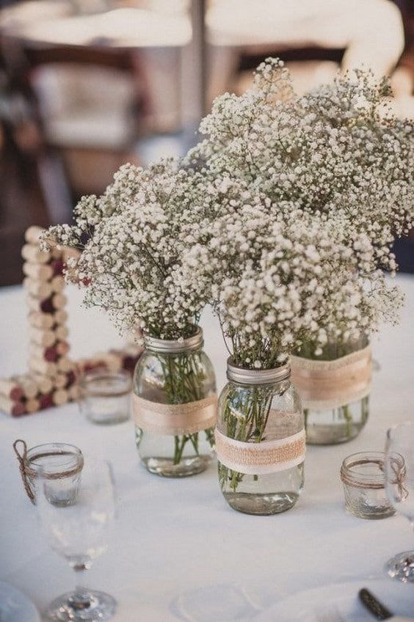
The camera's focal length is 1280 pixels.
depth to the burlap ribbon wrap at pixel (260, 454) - 1.38m
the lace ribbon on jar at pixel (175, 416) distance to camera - 1.49m
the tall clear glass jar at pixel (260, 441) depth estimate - 1.39m
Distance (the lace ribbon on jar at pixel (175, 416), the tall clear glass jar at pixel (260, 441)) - 0.14m
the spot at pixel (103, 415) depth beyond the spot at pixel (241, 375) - 0.32m
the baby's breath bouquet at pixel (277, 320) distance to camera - 1.30m
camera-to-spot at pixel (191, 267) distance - 1.34m
